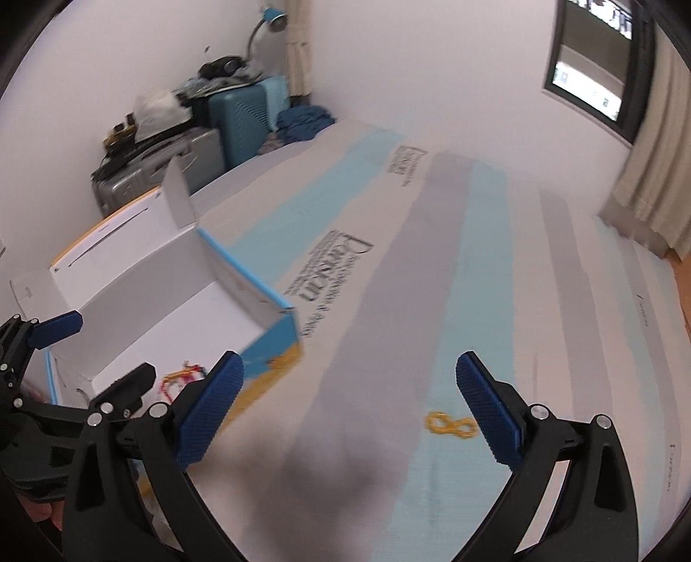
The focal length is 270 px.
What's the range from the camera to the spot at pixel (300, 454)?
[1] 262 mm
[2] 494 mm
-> 1
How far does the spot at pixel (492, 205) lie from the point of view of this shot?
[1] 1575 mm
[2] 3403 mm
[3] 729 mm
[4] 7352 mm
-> 3
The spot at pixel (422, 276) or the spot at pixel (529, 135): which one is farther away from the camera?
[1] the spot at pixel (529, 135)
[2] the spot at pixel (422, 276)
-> 1
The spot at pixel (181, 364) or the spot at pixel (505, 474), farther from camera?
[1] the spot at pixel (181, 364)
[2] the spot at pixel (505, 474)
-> 1
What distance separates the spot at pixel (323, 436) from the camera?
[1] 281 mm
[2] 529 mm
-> 1
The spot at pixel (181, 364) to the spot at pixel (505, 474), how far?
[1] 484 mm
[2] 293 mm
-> 1
